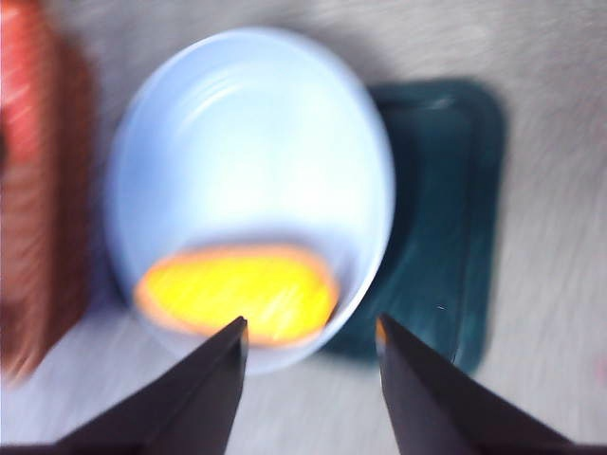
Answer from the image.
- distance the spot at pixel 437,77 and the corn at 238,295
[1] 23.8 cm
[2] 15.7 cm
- [2]
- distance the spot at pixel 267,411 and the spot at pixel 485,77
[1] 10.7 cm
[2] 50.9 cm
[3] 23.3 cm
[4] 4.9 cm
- [3]
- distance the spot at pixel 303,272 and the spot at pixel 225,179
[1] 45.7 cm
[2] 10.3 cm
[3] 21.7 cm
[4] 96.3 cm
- [2]
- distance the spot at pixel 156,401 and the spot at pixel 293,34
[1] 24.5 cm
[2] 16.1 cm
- [1]
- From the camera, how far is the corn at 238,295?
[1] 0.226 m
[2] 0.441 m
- [1]
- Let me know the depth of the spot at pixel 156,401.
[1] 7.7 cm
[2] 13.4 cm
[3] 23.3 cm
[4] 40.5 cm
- [1]
